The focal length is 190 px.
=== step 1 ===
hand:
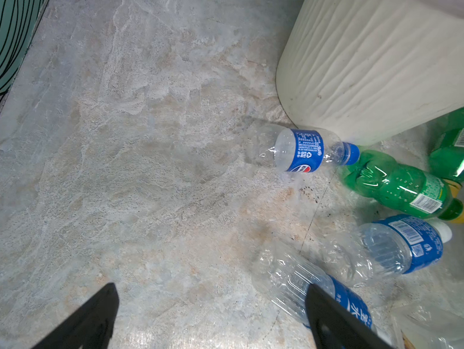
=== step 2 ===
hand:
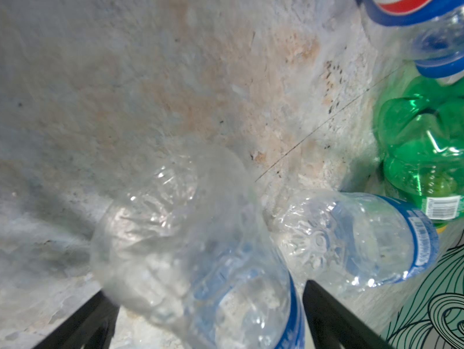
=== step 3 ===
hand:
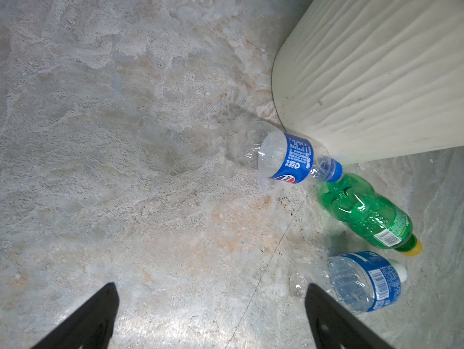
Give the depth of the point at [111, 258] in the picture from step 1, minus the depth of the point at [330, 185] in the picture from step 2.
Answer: 2.2 inches
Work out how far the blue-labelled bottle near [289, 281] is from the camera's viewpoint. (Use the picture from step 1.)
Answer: 10.1 inches
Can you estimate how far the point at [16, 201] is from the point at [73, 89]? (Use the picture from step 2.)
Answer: 1.9 inches
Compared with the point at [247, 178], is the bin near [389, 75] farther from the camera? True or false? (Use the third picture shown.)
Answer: false
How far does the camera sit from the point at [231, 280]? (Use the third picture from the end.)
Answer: 10.2 inches
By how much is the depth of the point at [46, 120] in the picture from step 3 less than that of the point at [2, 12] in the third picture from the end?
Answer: 3.9 inches
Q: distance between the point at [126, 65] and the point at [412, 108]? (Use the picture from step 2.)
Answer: 7.2 inches
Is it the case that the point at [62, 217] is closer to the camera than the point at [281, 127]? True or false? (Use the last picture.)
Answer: true
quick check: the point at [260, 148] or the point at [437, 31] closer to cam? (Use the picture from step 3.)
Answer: the point at [437, 31]
